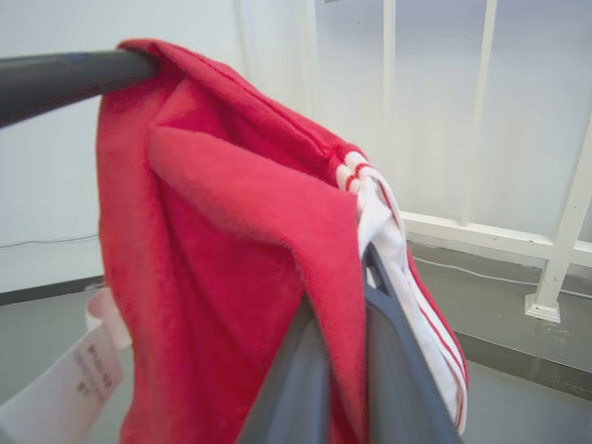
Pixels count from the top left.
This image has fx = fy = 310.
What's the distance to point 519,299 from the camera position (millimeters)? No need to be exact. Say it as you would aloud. six hundred ninety-six millimetres
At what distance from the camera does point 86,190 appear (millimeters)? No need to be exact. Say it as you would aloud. one thousand twelve millimetres
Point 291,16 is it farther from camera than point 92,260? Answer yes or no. no
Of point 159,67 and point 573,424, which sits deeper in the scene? point 573,424
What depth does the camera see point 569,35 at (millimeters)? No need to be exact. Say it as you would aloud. six hundred eight millimetres
